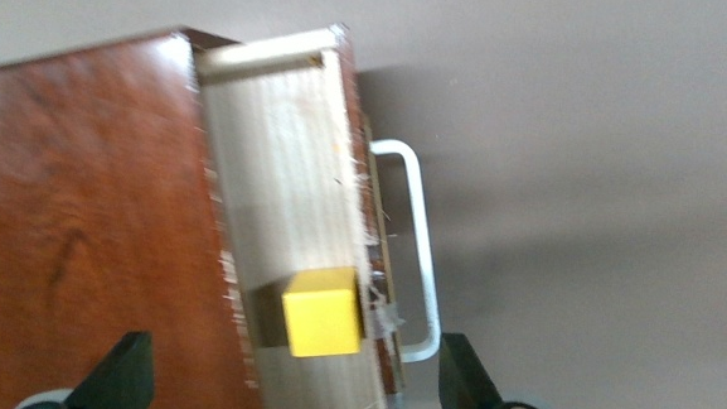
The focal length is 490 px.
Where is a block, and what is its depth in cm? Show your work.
Location: (319, 299)
Opposite edges: (317, 269), (325, 354)
Apparent size = √((325 - 317)² + (354 - 269)²) = 85 px
Actual size ≈ 5.6 cm
Distance from the camera = focal length · actual size / apparent size = 490 · 5.6 / 85 = 32.3 cm
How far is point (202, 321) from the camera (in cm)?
31.6
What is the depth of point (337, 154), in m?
0.340
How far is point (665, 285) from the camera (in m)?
0.471
